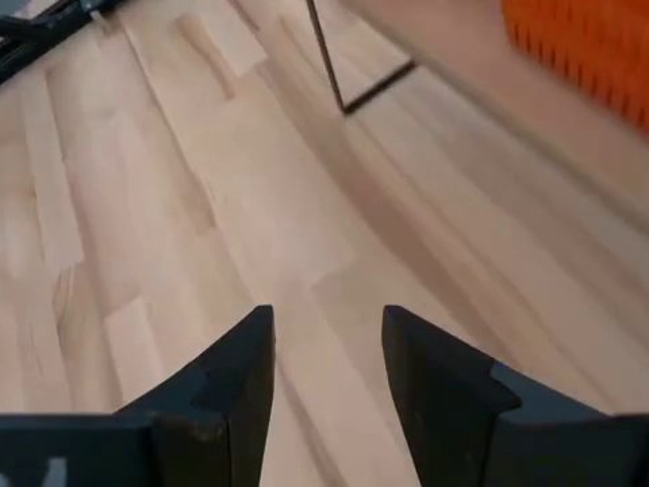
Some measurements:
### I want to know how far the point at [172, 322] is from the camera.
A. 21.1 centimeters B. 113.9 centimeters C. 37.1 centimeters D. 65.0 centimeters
C.

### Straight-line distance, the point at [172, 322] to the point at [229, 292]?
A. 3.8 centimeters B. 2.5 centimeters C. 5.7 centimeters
C.

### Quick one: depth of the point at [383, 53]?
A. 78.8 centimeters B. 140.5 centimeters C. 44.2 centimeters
C.

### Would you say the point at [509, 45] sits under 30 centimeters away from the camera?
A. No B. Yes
B.

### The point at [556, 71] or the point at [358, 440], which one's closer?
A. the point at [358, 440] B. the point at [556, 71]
B.

